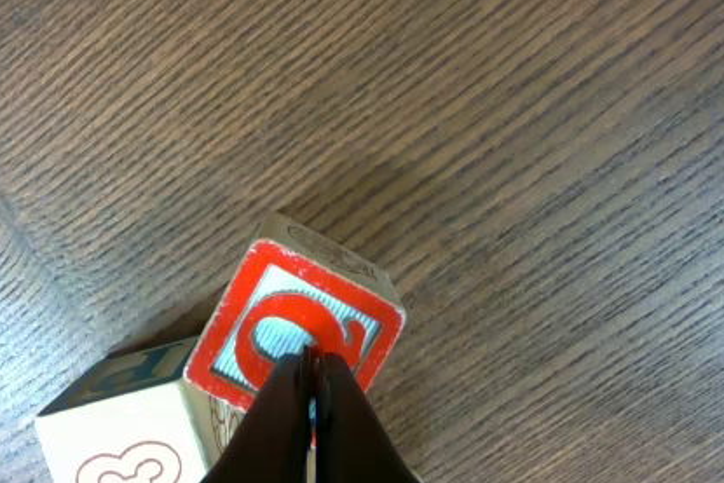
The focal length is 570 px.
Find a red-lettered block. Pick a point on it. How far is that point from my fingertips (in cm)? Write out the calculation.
Where the fingertips would meet: pixel (312, 381), depth ≈ 9.5 cm
Red-lettered block: pixel (309, 295), depth ≈ 9.6 cm
Ahead = object depth - fingertip depth = 9.6 - 9.5 = 0.1 cm
Right of the fingertips ≈ -0.1 cm
Down from the fingertips ≈ -1.4 cm
Straight-line distance = √(ahead² + right² + down²) = √(0.1² + (-0.1)² + (-1.4)²) = 1.4 cm
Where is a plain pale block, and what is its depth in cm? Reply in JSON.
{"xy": [135, 429], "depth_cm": 10.1}
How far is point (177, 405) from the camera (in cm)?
10.0
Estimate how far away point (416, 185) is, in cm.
12.6
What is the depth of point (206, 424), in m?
0.105
